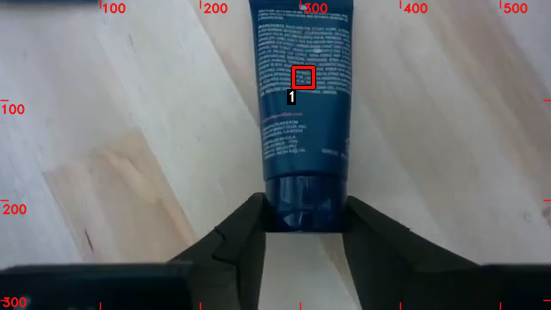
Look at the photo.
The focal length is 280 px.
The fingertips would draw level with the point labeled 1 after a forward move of 0.9 centimetres.
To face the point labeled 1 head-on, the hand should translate 0.1 centimetres left and 4.8 centimetres up.
